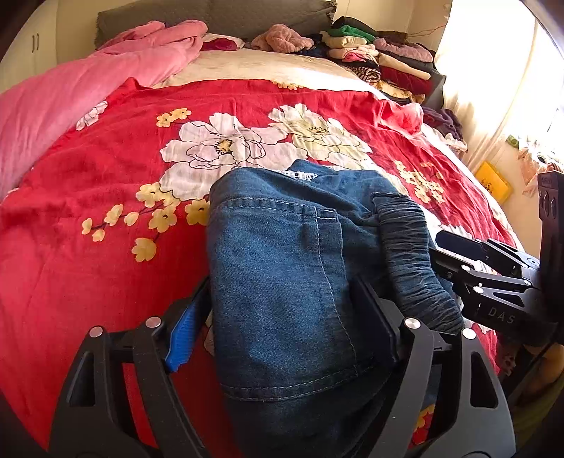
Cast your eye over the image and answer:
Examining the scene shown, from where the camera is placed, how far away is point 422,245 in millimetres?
110

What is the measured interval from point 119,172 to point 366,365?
0.26 m

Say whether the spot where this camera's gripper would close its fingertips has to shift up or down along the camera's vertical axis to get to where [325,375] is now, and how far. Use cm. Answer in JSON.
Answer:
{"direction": "down", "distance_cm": 2.6}

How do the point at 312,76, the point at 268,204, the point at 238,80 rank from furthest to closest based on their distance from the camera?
the point at 312,76 > the point at 238,80 > the point at 268,204

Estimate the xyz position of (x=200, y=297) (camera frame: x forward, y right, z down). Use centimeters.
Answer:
(9.3, -3.8, 3.4)

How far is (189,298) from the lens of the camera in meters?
0.09

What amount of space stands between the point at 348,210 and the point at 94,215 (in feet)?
0.73

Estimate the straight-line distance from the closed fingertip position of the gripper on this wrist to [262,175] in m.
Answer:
0.07

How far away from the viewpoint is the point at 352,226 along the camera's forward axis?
0.12 metres

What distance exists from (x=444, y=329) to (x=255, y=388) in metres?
0.09

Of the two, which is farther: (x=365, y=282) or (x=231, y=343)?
(x=365, y=282)

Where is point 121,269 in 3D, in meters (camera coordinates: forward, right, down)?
(0.129, -0.121, 0.033)

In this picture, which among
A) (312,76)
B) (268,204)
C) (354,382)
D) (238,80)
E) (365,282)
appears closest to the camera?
(354,382)

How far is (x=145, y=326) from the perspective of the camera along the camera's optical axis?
0.07m

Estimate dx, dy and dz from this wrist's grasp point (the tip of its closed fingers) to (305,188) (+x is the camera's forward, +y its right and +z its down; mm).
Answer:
(13, 16, -59)

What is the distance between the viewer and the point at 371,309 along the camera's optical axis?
84mm

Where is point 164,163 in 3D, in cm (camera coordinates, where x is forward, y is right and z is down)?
(19.9, -12.3, -6.5)

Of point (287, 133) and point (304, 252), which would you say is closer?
point (304, 252)

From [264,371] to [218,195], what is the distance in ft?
0.33

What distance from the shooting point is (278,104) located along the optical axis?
1.033 feet

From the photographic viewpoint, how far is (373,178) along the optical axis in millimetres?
207

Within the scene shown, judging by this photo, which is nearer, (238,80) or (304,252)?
(304,252)

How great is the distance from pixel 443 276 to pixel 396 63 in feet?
5.84

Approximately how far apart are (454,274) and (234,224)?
147 mm

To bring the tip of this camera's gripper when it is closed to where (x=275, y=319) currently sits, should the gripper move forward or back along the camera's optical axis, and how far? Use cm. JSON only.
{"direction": "back", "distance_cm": 4.7}

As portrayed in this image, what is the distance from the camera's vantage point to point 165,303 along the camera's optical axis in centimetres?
12.3

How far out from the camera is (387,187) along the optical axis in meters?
0.20
